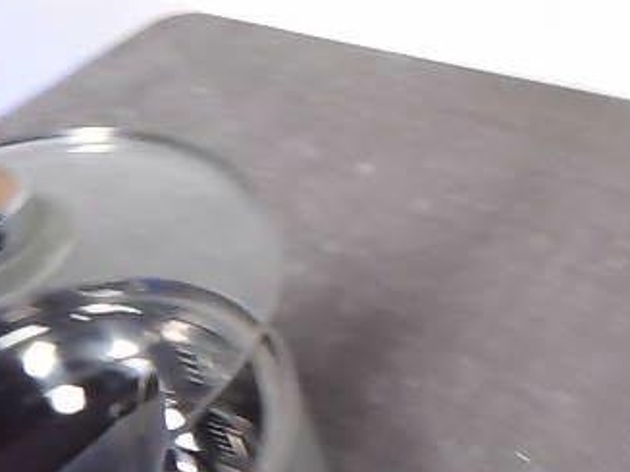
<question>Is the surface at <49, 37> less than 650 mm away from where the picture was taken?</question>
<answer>No.</answer>
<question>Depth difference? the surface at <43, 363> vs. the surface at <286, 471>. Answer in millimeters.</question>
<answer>109 mm.</answer>
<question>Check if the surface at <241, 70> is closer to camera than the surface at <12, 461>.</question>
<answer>No.</answer>
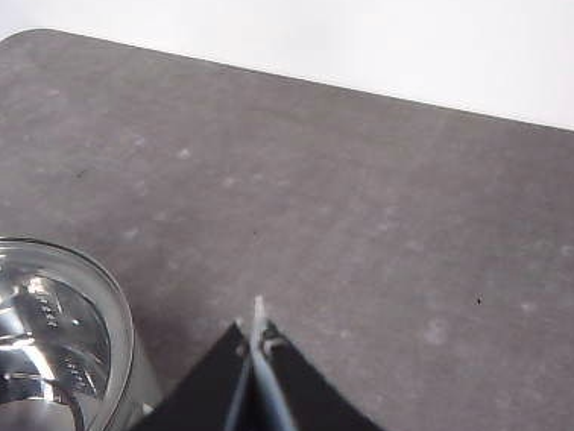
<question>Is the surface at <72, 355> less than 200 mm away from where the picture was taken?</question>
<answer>No.</answer>
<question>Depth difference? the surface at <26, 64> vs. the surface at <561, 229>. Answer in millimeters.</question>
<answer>309 mm.</answer>
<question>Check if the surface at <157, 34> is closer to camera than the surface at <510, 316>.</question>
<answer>No.</answer>
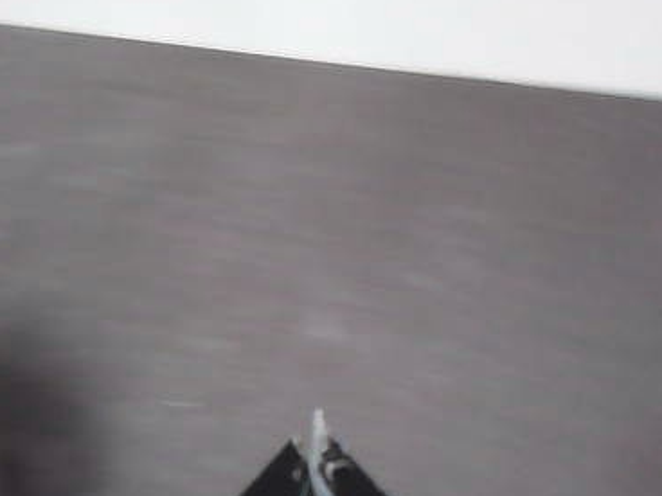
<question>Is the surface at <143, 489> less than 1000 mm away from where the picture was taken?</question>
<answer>Yes.</answer>
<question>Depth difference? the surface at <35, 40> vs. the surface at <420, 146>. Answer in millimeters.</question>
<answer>149 mm.</answer>
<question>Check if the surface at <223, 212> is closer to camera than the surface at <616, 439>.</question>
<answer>No.</answer>
